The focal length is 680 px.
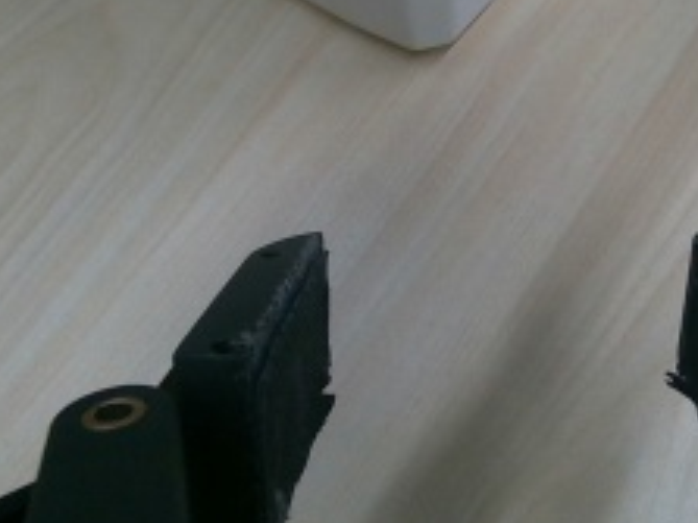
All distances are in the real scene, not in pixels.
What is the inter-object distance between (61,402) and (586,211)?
0.444ft

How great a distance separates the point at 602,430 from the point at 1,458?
14.0cm

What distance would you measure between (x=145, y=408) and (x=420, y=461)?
0.310ft

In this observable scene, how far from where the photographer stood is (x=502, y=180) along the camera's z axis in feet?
0.552

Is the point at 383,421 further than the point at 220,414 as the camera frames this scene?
Yes

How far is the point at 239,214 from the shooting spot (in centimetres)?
17.9

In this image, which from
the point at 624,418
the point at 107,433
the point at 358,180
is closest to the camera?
the point at 107,433

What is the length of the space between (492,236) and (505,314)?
0.78 inches

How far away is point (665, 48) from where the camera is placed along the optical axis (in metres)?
0.169

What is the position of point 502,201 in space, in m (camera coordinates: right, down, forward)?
(0.039, -0.015, 0.167)

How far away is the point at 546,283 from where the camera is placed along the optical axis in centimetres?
15.9

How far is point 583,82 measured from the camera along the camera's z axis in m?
0.171

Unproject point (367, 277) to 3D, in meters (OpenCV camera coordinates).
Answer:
(0.005, 0.004, 0.168)

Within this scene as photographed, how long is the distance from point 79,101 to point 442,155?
0.102 m

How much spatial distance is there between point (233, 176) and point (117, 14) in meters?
0.064

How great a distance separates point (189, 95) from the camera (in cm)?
19.1

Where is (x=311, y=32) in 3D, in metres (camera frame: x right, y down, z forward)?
(-0.010, -0.063, 0.190)

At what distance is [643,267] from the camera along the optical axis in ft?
0.511

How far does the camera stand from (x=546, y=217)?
16.3 centimetres

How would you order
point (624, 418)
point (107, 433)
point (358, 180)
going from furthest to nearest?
point (358, 180)
point (624, 418)
point (107, 433)

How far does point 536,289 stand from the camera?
159 mm

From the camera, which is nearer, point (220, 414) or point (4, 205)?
point (220, 414)

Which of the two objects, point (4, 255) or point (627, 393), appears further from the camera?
point (4, 255)
